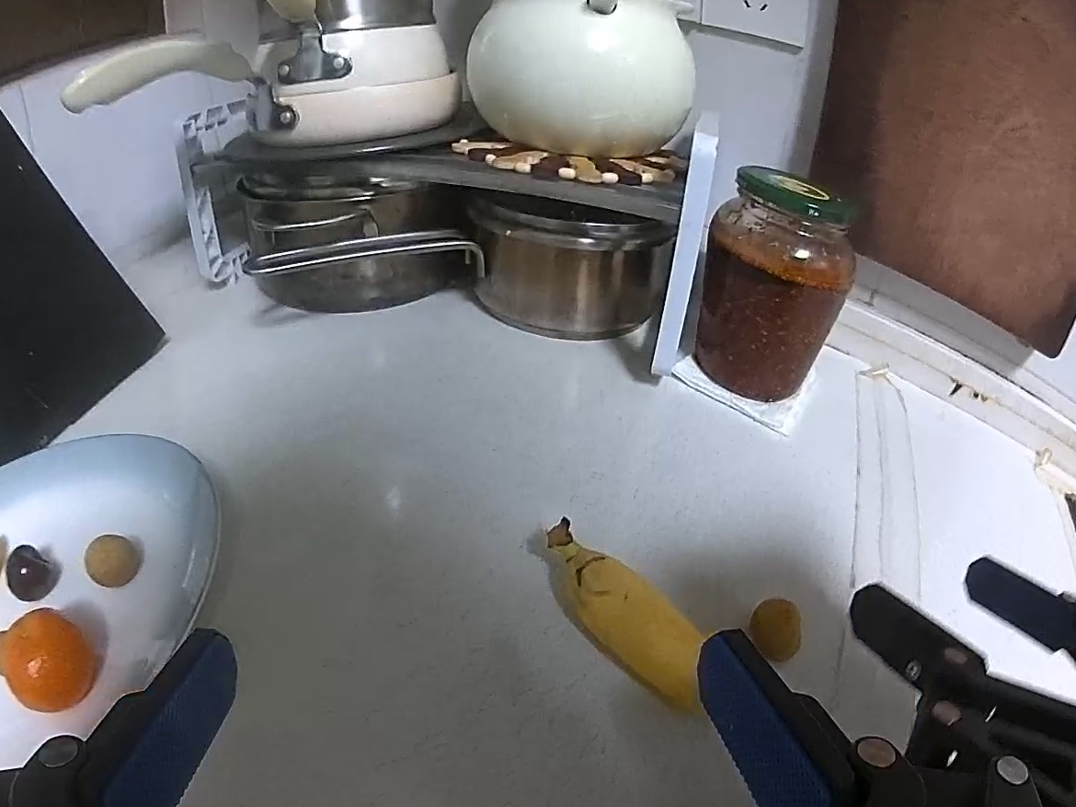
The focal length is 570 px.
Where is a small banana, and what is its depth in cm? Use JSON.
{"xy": [639, 629], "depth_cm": 20.9}
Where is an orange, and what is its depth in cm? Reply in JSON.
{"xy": [47, 659], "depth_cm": 17.5}
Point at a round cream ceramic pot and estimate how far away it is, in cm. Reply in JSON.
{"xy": [578, 61], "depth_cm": 26.5}
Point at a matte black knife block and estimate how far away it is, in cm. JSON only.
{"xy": [31, 322], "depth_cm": 27.4}
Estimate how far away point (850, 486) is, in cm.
29.7
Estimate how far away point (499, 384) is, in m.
0.360
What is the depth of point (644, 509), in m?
0.285
